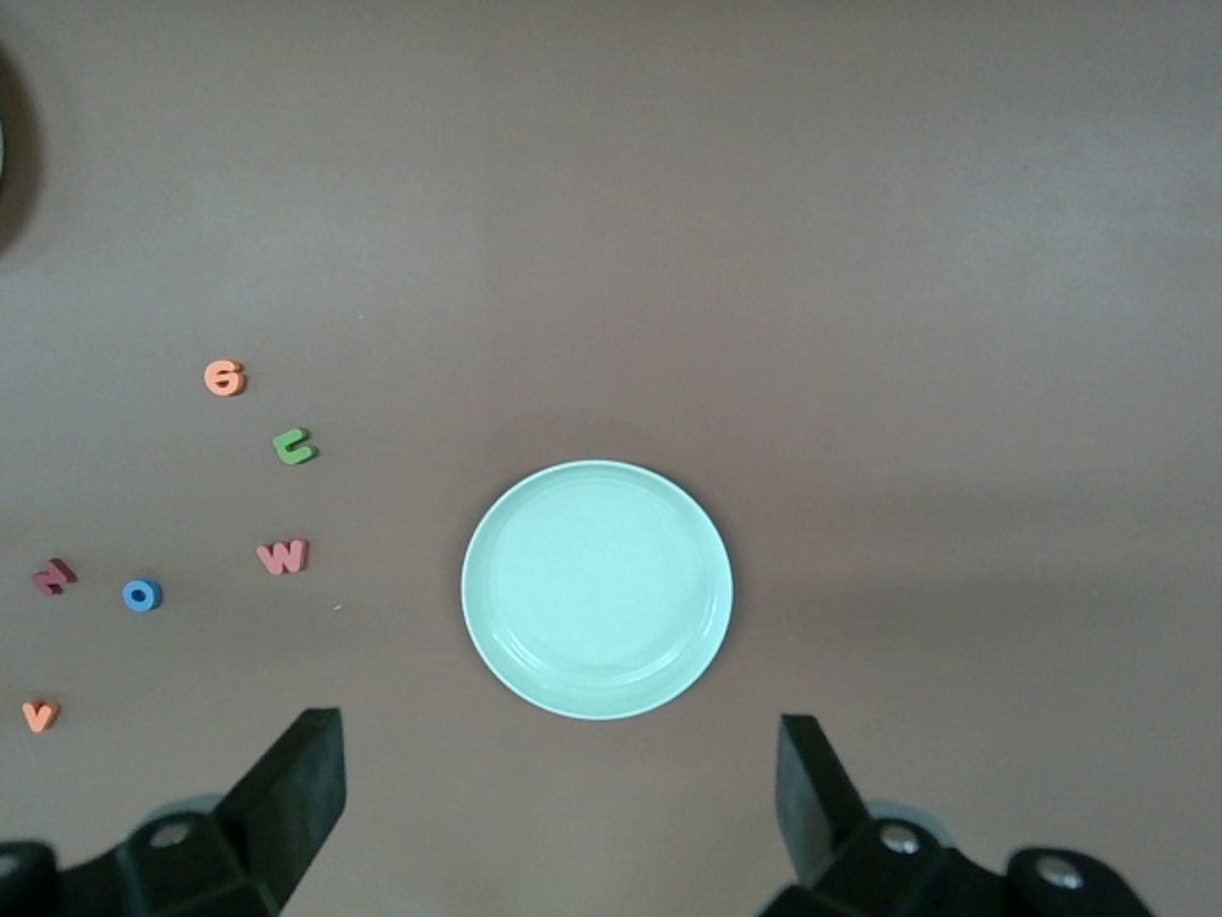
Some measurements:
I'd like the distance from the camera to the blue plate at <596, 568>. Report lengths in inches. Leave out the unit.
21.9
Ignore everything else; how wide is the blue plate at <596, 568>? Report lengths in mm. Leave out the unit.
198
